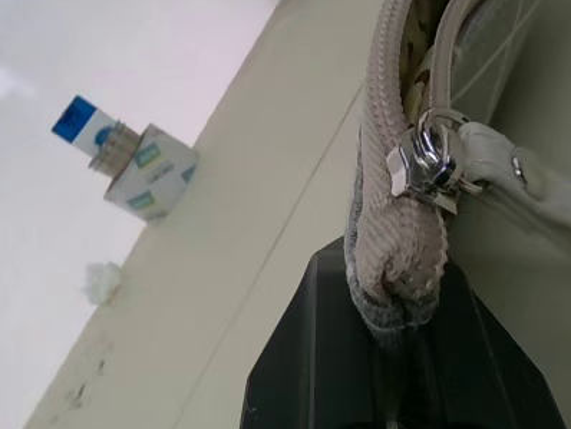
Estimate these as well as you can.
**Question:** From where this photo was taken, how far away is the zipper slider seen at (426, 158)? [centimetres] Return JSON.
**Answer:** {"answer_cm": 6.6}

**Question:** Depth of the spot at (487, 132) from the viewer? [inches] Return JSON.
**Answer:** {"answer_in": 2.7}

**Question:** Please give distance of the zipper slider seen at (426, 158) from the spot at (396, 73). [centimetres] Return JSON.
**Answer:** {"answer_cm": 2.1}

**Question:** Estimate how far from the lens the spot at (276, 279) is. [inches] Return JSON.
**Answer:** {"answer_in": 10.9}

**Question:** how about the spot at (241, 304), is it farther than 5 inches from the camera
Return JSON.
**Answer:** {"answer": true}

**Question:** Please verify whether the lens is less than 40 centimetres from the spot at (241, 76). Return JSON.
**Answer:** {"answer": false}

